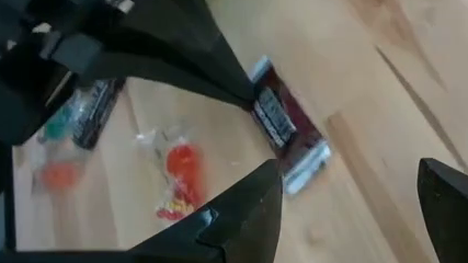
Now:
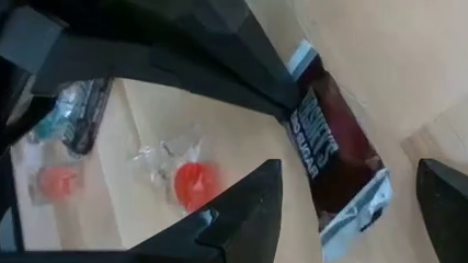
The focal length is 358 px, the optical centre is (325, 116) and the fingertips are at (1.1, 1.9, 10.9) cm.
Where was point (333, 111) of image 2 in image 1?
[286, 103]
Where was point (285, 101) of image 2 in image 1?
[247, 95]
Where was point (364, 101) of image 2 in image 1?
[303, 95]
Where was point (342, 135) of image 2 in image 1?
[295, 119]
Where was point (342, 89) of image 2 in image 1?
[289, 88]
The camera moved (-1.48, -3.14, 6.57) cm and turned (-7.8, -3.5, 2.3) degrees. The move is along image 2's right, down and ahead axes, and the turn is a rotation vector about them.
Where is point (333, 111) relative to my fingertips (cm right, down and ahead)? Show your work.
Same point in image 1: (286, 103)
Lens distortion: small
With the camera's turn undone = (286, 103) rotated by (7.8, 3.5, -2.3) degrees = (306, 55)
Parallax in y = 55 − 111 = -56 px
Pixels from centre = 55 − 116 = -61 px
Depth = (focal length × move down − pixels from centre × move ahead) / parallax = (358 × (-3.14) − (-61) × 6.57) / (-56) = (-1124.12 − (-400.77)) / (-56) = -723.35 / (-56) = 12.9 cm
Right of the camera = (x − centre x) × depth / focal length = (333 − 325) × 12.9 / 358 = 0.3 cm
Down from the camera = (y − centre y) × depth / focal length = (111 − 116) × 12.9 / 358 = -0.2 cm
Offset = (right, down, depth) − fingertips = (0.3, -0.2, 12.9) − (1.1, 1.9, 10.9) = (-0.8, -2.1, 2.0) cm
Would the fingertips close on that exact spot? no
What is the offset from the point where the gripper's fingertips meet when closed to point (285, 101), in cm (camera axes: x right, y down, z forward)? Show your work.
Same point in image 1: (247, 95)
Lens distortion: small
With the camera's turn undone = (247, 95) rotated by (7.8, 3.5, -2.3) degrees = (267, 49)
Parallax in y = 49 − 101 = -52 px
Pixels from centre = 49 − 116 = -67 px
Depth = (focal length × move down − pixels from centre × move ahead) / parallax = (358 × (-3.14) − (-67) × 6.57) / (-52) = (-1124.12 − (-440.19)) / (-52) = -683.93 / (-52) = 13.2 cm
Right of the camera = (x − centre x) × depth / focal length = (285 − 325) × 13.2 / 358 = -1.5 cm
Down from the camera = (y − centre y) × depth / focal length = (101 − 116) × 13.2 / 358 = -0.6 cm
Offset = (right, down, depth) − fingertips = (-1.5, -0.6, 13.2) − (1.1, 1.9, 10.9) = (-2.6, -2.5, 2.3) cm
Would the fingertips close on that exact spot? no
